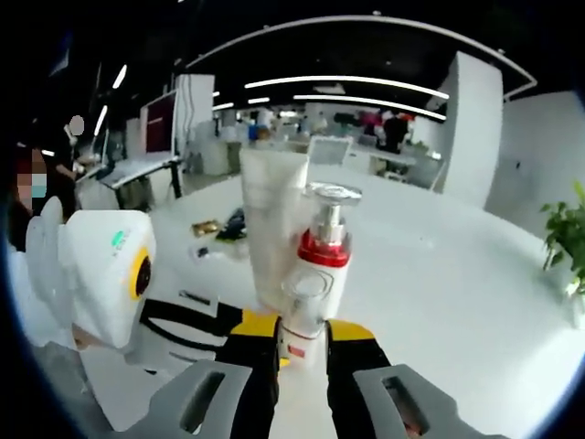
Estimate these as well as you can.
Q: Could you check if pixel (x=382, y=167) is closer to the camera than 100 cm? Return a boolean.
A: False
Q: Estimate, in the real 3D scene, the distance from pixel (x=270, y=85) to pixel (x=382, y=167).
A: Roughly 336 cm in a straight line.
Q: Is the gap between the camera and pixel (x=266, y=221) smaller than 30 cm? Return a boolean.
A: True
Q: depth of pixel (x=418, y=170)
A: The depth is 182 cm.
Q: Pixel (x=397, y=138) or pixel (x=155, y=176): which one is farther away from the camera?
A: Pixel (x=397, y=138) is the more distant one.
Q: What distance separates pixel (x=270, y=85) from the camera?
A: Around 357 cm.
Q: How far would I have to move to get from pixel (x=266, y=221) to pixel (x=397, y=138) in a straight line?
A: It comes to 410 cm.
